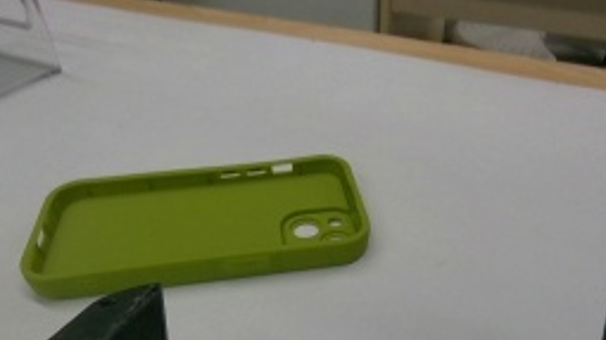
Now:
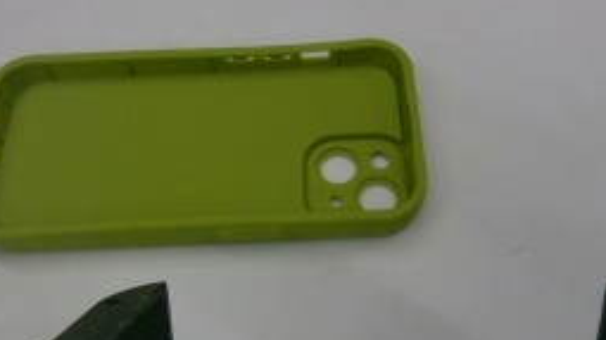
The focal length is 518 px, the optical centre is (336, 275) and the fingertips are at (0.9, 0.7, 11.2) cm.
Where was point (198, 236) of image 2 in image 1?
[206, 271]
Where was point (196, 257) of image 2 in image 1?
[204, 290]
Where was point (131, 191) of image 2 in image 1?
[153, 253]
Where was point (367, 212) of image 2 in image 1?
[328, 242]
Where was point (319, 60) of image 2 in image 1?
[285, 172]
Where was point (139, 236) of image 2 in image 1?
[161, 274]
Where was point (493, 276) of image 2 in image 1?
[429, 280]
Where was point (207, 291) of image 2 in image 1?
[213, 312]
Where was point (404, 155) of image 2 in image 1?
[352, 217]
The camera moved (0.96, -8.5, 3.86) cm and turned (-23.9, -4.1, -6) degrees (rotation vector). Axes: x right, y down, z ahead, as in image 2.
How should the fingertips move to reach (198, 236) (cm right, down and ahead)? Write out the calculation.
Match in image 1: (206, 271)
Lens distortion: small
Without the rotation = (206, 271) rotated by (23.9, 4.1, 6) degrees = (247, 29)
Disparity in y = 29 - 236 = -207 px
Pixels from centre = 29 - 275 = -246 px
Depth = (focal length * move down - pixels from centre * move ahead) / disparity = (518 * (-8.5) - (-246) * 3.86) / (-207) = (-4403 - (-949.56)) / (-207) = -3453.44 / (-207) = 16.7 cm
Right of the camera = (x - centre x) * depth / focal length = (198 - 336) * 16.7 / 518 = -4.4 cm
Down from the camera = (y - centre y) * depth / focal length = (236 - 275) * 16.7 / 518 = -1.3 cm
Offset = (right, down, depth) - fingertips = (-4.4, -1.3, 16.7) - (0.9, 0.7, 11.2) = (-5.3, -2.0, 5.5) cm
Would closing now pinch that exact spot? no
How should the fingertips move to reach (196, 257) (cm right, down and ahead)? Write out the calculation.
Match in image 1: (204, 290)
Lens distortion: small
Without the rotation = (204, 290) rotated by (23.9, 4.1, 6) degrees = (245, 52)
Disparity in y = 52 - 257 = -205 px
Pixels from centre = 52 - 275 = -223 px
Depth = (focal length * move down - pixels from centre * move ahead) / disparity = (518 * (-8.5) - (-223) * 3.86) / (-205) = (-4403 - (-860.78)) / (-205) = -3542.22 / (-205) = 17.3 cm
Right of the camera = (x - centre x) * depth / focal length = (196 - 336) * 17.3 / 518 = -4.7 cm
Down from the camera = (y - centre y) * depth / focal length = (257 - 275) * 17.3 / 518 = -0.6 cm
Offset = (right, down, depth) - fingertips = (-4.7, -0.6, 17.3) - (0.9, 0.7, 11.2) = (-5.6, -1.3, 6.1) cm
Would closing now pinch that exact spot? no
